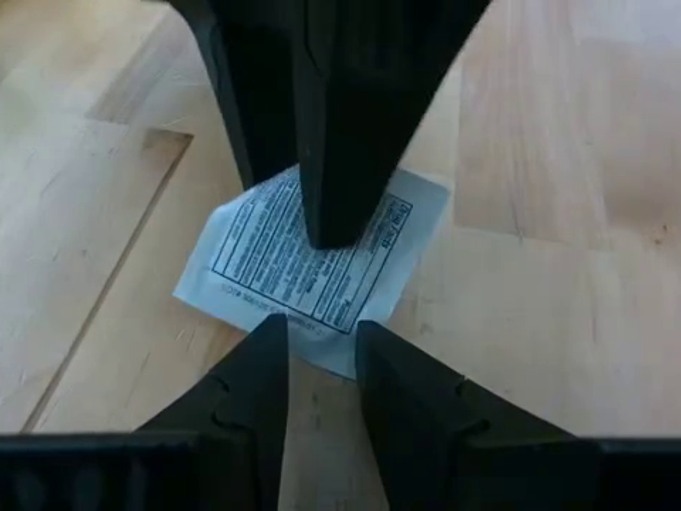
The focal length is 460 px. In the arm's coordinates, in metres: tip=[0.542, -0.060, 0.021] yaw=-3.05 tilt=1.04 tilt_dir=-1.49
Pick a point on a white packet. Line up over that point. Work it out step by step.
White packet: at (311, 254)
Where the gripper would land: (323, 339)
Offset right in the picture ≈ -0.003 m
Offset up in the picture ≈ 0.014 m
Picture right, in the arm's axes = (cos(yaw), sin(yaw)) = (cos(-3.05), sin(-3.05)) = (-0.996, -0.091)
Picture up, in the arm's axes = (-sin(yaw), cos(yaw)) = (0.091, -0.996)
Move = offset right × picture right + offset up × picture up = -0.003 × (-0.996, -0.091) + 0.014 × (0.091, -0.996) = (0.004, -0.014) m
Target = tip + move = (0.542, -0.060) + (0.004, -0.014) = (0.546, -0.074) m
Length of the move = √(0.004² + (-0.014)²) = 0.015 m
Lined up to begin with (within 0.02 m)? 0.015 < 0.02, so yes
